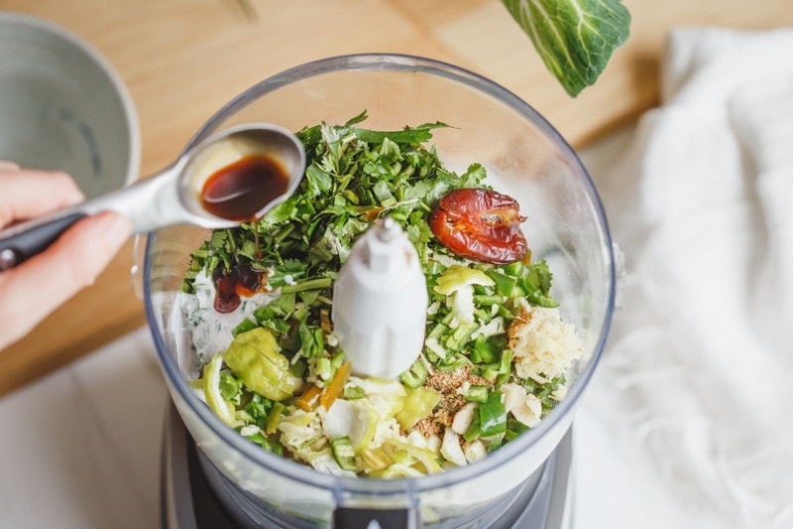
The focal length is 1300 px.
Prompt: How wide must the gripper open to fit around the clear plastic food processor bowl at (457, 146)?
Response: 193 mm

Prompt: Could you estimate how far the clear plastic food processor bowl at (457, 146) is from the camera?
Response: 588 mm

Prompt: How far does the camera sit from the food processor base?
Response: 540 mm

